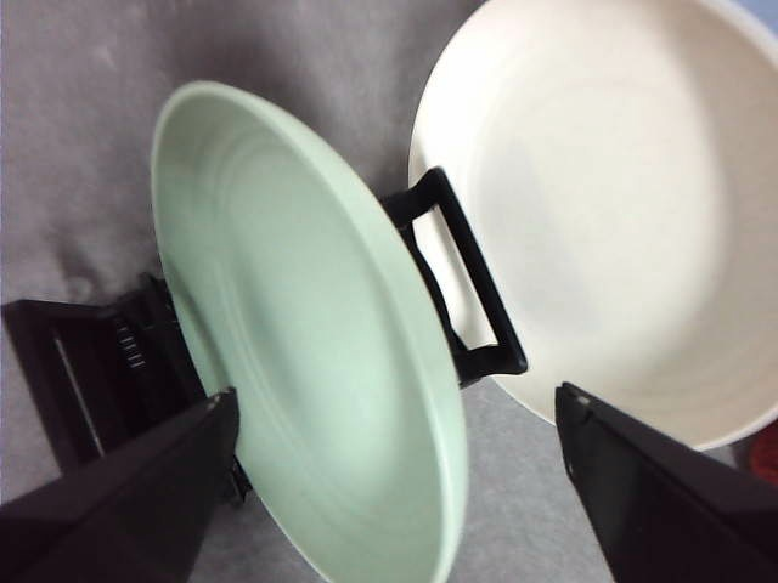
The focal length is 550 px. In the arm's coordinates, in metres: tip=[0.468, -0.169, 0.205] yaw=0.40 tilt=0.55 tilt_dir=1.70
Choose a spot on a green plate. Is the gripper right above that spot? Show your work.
Green plate: pixel (304, 304)
Going straight down, the gripper lands at: (367, 398)
Error right in the image: about -0.024 m
Error up in the image: about 0.036 m
Image right, in the arm's axes = (cos(yaw), sin(yaw)) = (cos(0.40), sin(0.40)) = (0.921, 0.389)
Image up, in the arm's axes = (-sin(yaw), cos(yaw)) = (-0.389, 0.921)
Move = error right * image right + error up * image up = -0.024 * (0.921, 0.389) + 0.036 * (-0.389, 0.921) = (-0.036, 0.024) m
Goal = tip + move = (0.468, -0.169) + (-0.036, 0.024) = (0.432, -0.145) m
Length of the move = sqrt((-0.036)^2 + 0.024^2) = 0.043 m
Lined up (within 0.02 m)? 0.043 >= 0.02, so no
